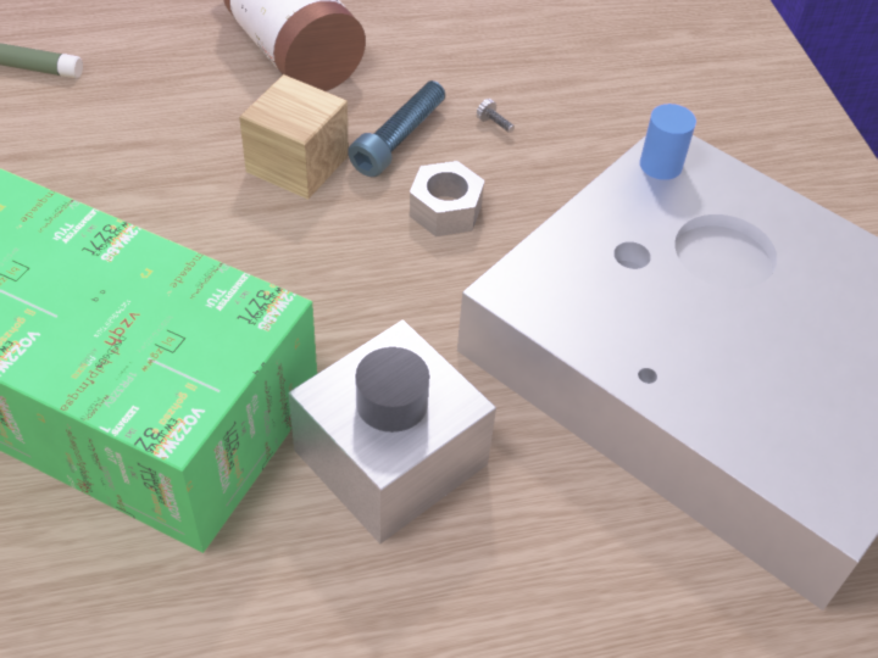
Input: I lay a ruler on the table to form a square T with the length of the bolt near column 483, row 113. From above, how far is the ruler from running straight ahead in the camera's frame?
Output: About 49°
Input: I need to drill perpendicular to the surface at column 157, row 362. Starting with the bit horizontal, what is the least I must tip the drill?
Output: About 90°
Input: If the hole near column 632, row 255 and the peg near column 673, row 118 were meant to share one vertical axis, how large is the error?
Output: About 7.3 cm
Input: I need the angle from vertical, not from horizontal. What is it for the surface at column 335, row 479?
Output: About 0°
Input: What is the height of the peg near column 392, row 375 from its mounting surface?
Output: About 2.0 cm
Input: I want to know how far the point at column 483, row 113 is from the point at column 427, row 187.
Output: About 8.3 cm
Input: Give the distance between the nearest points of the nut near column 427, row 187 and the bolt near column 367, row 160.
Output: About 2.2 cm
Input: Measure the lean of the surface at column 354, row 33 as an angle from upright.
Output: About 0°
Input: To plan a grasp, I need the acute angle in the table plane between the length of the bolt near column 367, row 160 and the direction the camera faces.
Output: About 29°
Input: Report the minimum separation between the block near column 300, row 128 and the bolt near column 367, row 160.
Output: About 0.5 cm
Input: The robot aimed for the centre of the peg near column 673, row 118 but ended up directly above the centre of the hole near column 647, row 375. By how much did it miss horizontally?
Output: About 14.9 cm
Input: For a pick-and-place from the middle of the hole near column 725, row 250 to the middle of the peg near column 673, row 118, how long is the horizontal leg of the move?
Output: About 6.9 cm
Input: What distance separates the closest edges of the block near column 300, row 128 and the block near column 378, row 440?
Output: About 14.1 cm
